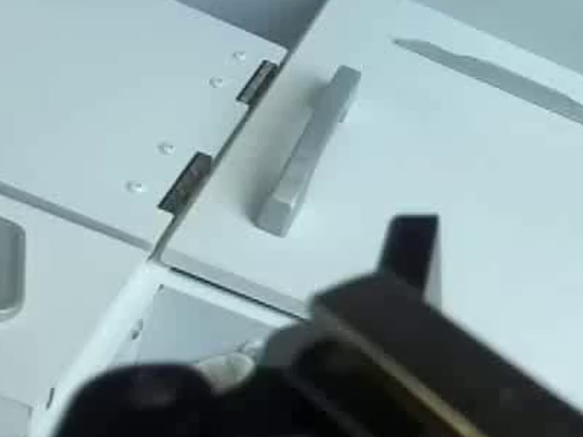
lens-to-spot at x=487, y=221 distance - 50.7 cm
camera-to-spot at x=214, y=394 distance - 11.2 cm
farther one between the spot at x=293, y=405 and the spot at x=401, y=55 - the spot at x=401, y=55
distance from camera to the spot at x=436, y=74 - 59.9 cm
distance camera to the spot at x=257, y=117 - 51.3 cm
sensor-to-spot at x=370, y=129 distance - 53.5 cm
